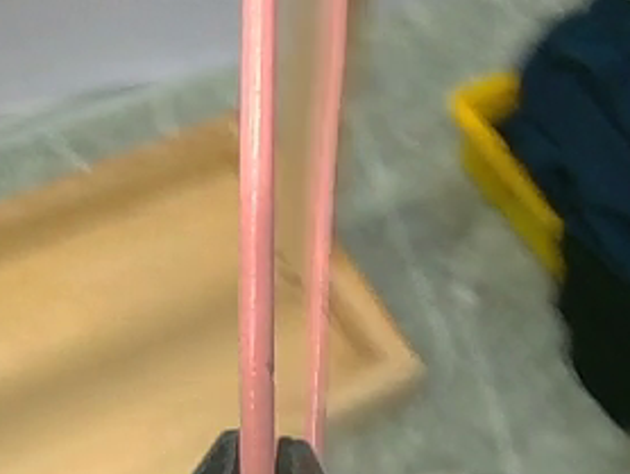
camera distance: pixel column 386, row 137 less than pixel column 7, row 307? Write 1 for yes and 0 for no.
0
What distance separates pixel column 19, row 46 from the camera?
Approx. 26.6 in.
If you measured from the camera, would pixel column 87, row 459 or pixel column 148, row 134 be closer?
Pixel column 87, row 459.
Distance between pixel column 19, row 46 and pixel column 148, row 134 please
Approx. 4.4 in.
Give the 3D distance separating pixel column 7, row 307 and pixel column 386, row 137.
Approx. 12.4 in.
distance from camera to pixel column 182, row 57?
Approx. 29.7 in.
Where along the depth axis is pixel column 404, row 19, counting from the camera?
Approx. 31.4 in.
